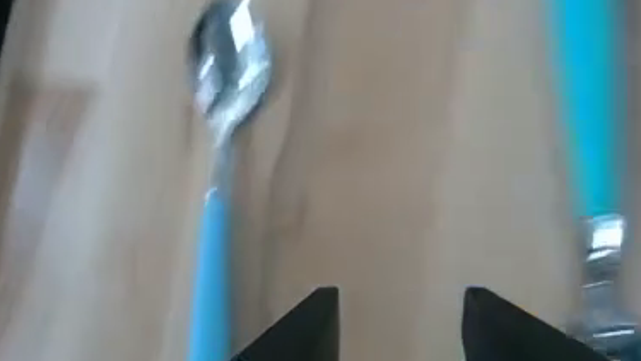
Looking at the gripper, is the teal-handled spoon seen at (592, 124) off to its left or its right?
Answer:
Right.
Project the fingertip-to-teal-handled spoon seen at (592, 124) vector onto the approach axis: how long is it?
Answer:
0.073m.
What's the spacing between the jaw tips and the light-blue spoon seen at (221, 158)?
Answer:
0.115m.
